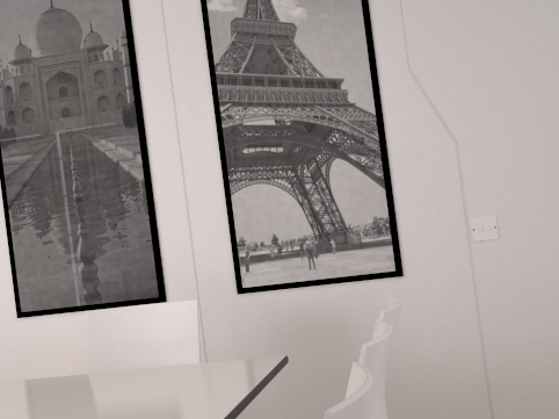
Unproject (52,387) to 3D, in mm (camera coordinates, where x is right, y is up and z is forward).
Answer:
(-805, -630, 3600)

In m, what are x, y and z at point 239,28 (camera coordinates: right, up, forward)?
(-0.19, 0.86, 4.89)

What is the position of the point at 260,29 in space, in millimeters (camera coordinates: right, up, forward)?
(-92, 850, 4875)

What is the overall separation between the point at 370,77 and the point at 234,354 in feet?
4.79

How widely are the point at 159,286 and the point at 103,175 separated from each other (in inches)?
23.9

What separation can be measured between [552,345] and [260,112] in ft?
5.58

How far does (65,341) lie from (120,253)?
53 centimetres

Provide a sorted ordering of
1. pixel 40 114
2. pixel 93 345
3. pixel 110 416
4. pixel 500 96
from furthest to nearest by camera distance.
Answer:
pixel 40 114 → pixel 500 96 → pixel 93 345 → pixel 110 416

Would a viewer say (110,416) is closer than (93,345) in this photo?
Yes

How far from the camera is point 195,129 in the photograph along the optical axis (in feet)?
16.2

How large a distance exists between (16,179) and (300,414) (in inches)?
71.6

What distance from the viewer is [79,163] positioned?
5.03 m

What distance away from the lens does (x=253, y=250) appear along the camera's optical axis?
489cm

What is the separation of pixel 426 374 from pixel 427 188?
0.85 metres

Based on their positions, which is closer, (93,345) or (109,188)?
(93,345)

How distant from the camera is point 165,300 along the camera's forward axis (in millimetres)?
4977

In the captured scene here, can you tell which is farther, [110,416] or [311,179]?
[311,179]

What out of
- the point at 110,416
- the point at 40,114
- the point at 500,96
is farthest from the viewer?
the point at 40,114

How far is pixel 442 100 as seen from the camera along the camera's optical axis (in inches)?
188

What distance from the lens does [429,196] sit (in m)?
4.78

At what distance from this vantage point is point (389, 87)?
480cm

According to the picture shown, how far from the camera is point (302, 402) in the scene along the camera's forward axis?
4.89 metres

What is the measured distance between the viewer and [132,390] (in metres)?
3.31
